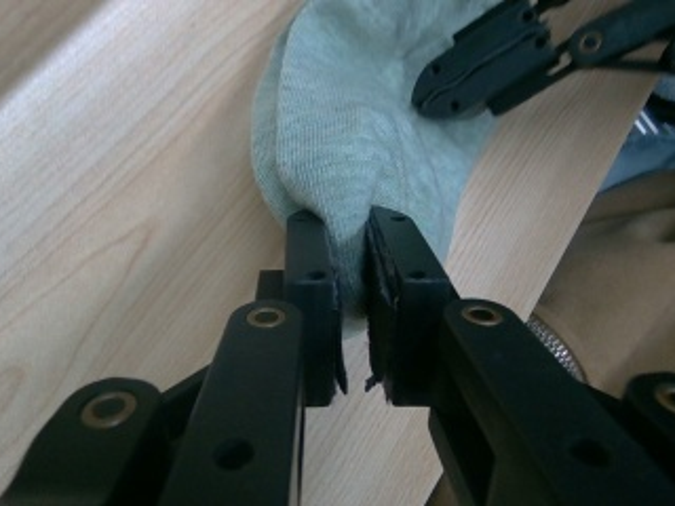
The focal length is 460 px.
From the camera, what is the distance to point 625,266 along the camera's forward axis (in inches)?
8.77

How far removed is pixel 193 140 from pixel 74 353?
67mm

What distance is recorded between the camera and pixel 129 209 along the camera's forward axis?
0.12m

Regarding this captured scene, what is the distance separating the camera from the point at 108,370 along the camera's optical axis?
11.8 centimetres

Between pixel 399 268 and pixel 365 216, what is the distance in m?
0.03

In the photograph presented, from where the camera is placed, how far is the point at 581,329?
204mm

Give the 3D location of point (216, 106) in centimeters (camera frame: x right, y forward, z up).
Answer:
(-3.6, 13.4, 4.4)

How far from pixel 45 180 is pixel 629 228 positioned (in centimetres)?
26.0

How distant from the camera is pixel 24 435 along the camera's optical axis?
0.11 metres

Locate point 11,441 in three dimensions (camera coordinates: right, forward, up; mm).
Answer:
(-81, 108, -47)

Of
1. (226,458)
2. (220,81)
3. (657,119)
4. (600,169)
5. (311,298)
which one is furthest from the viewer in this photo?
(657,119)

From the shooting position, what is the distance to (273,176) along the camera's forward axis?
0.377ft

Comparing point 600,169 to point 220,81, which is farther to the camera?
point 600,169

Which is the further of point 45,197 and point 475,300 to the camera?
point 45,197

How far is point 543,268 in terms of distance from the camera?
0.18 metres

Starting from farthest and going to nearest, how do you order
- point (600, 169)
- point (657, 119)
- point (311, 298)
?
point (657, 119), point (600, 169), point (311, 298)

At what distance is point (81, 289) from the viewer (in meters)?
0.12

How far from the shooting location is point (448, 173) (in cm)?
15.6

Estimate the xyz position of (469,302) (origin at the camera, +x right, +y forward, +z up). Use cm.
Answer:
(2.2, 7.9, -0.8)

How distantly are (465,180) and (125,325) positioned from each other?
0.12 m

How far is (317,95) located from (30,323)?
0.09 metres

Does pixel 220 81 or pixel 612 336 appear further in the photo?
pixel 612 336

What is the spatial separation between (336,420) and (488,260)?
0.265 feet
